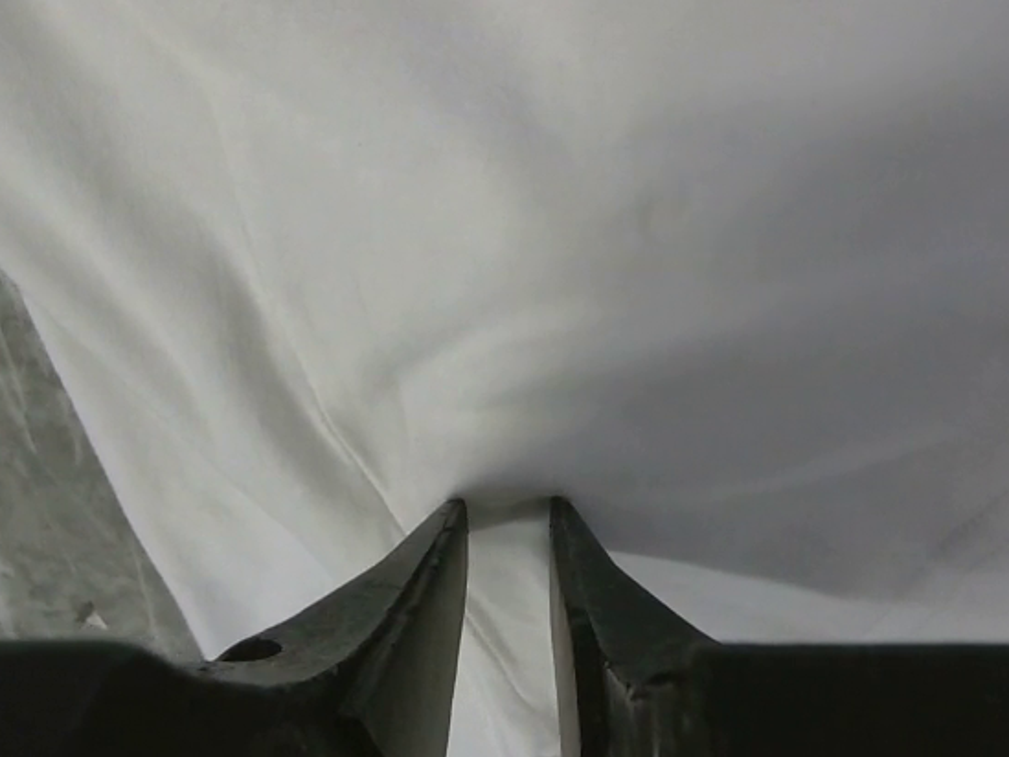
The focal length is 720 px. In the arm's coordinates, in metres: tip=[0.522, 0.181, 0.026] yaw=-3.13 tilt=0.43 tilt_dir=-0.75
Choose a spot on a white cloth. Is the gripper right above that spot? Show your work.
White cloth: pixel (734, 269)
Where the gripper would land: (511, 509)
Gap right in the image ≈ 0.038 m
Gap up in the image ≈ 0.057 m
Image right, in the arm's axes = (cos(yaw), sin(yaw)) = (cos(-3.13), sin(-3.13)) = (-1.000, -0.012)
Image up, in the arm's axes = (-sin(yaw), cos(yaw)) = (0.012, -1.000)
Move = gap right · image right + gap up · image up = 0.038 · (-1.000, -0.012) + 0.057 · (0.012, -1.000) = (-0.037, -0.057) m
New position = tip + move = (0.522, 0.181) + (-0.037, -0.057) = (0.485, 0.124) m
Length of the move = √((-0.037)² + (-0.057)²) = 0.068 m
Lined up (within 0.02 m)? 0.068 ≥ 0.02, so no
